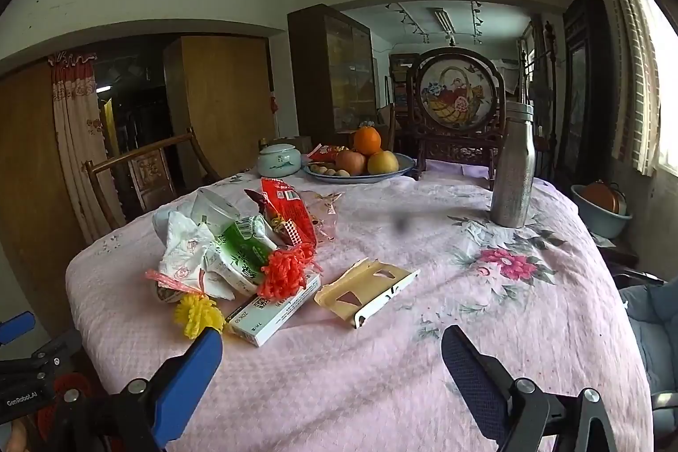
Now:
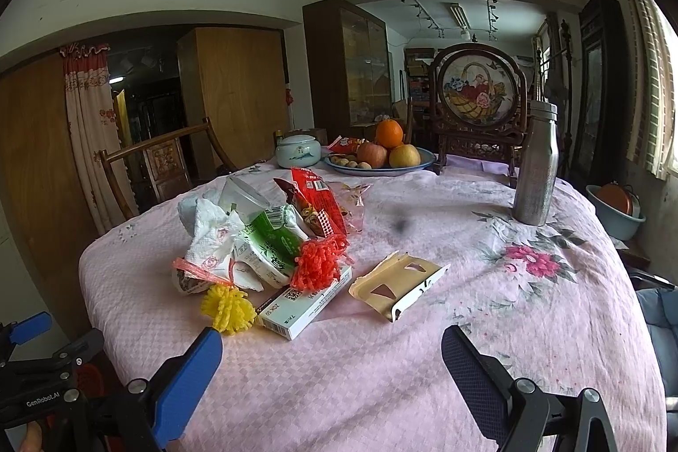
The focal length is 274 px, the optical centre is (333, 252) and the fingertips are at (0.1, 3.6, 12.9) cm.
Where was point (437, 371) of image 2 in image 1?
[401, 376]
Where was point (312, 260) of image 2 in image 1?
[278, 269]
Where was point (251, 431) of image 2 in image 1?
[217, 433]
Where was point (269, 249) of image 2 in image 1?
[241, 258]
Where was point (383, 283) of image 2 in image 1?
[349, 290]
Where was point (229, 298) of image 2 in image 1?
[199, 307]
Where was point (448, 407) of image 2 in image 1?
[411, 412]
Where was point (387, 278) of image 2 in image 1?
[355, 285]
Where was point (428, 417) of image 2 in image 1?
[390, 423]
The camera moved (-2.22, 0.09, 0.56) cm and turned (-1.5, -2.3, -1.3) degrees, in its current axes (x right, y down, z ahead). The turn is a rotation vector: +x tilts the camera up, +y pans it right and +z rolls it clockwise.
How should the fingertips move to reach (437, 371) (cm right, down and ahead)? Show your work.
Same point in image 1: (401, 376)
Lens distortion: too large to triangulate
Depth ≈ 18.5 cm
Right of the camera ≈ 8.0 cm
Down from the camera ≈ 9.1 cm
From the fingertips = (right, down, depth) - fingertips = (8.0, 9.1, 18.5) - (0.1, 3.6, 12.9) = (7.9, 5.5, 5.6) cm
Between the fingers? no
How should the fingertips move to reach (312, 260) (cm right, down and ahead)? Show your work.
Same point in image 1: (278, 269)
Lens distortion: small
Without the rotation = (278, 269) rotated by (1.5, 2.3, 1.3) degrees = (289, 261)
Disparity in x = 289 - 312 = -23 px
Pixels from centre = 289 - 333 = -44 px
Depth = (focal length * move right - pixels from centre * move ahead) / disparity = (274 * (-2.22) - (-44) * 0.56) / (-23) = (-608.28 - (-24.64)) / (-23) = -583.64 / (-23) = 25.4 cm
Right of the camera = (x - centre x) * depth / focal length = (312 - 333) * 25.4 / 274 = -1.9 cm
Down from the camera = (y - centre y) * depth / focal length = (260 - 252) * 25.4 / 274 = 0.7 cm
From the fingertips = (right, down, depth) - fingertips = (-1.9, 0.7, 25.4) - (0.1, 3.6, 12.9) = (-2.0, -2.9, 12.5) cm
Between the fingers? no
